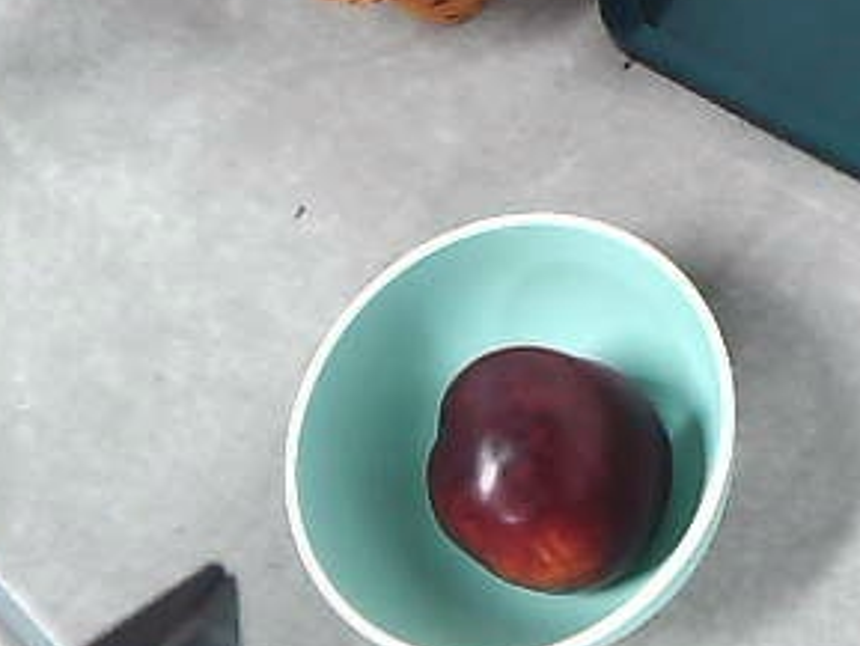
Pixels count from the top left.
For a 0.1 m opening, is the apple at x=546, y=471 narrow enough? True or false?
true
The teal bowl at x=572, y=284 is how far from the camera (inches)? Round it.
15 in
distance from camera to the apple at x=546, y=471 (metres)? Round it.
0.32 m
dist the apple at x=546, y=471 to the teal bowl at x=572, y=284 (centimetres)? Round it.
6 cm
